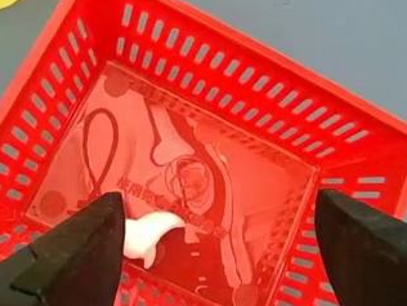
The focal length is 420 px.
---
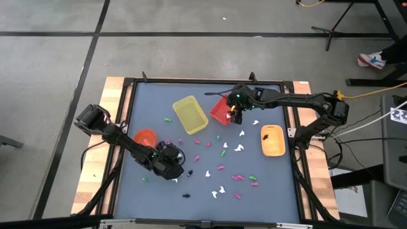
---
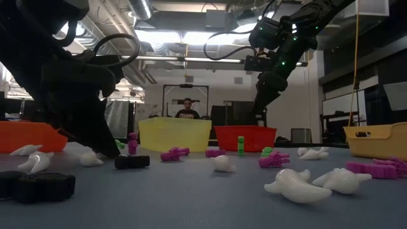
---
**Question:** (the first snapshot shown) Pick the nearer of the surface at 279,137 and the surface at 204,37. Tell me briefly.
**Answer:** The surface at 204,37 is closer.

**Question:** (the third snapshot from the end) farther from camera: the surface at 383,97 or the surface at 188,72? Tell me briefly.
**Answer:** The surface at 383,97 is further.

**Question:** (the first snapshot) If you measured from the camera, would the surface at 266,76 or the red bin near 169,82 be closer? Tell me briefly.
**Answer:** The surface at 266,76 is closest.

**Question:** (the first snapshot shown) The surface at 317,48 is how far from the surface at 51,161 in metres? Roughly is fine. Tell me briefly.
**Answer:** Approximately 0.15 m.

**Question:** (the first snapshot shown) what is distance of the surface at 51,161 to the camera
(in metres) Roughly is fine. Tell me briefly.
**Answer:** I'd estimate 0.19 m.

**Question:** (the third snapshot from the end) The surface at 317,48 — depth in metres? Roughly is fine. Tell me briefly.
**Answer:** Depth: 0.24 m.

